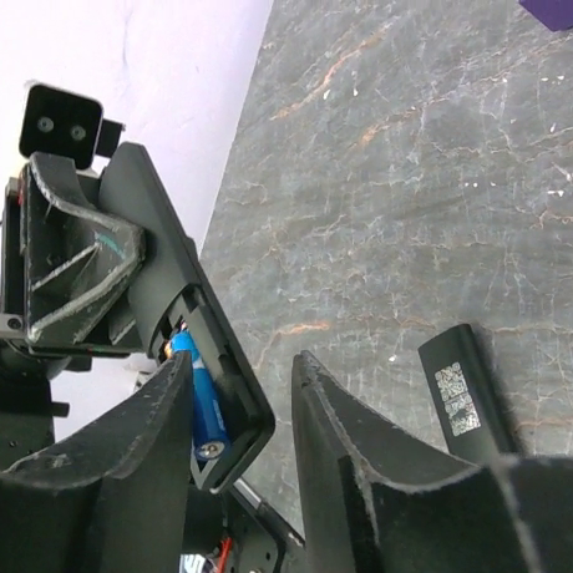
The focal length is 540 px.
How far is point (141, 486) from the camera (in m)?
0.078
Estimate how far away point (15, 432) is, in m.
0.335
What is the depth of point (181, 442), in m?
0.121
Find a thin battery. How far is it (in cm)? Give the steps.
Pixel: (481, 439)
Edges: (435, 407), (494, 386)
Apparent size = sqrt((494 - 435)^2 + (407 - 386)^2) = 63 px
Real size ≈ 3.7 cm
Depth = focal length * real size / apparent size = 540 * 3.7 / 63 = 31.7 cm
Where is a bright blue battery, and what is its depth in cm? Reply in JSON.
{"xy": [209, 426], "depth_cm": 14.8}
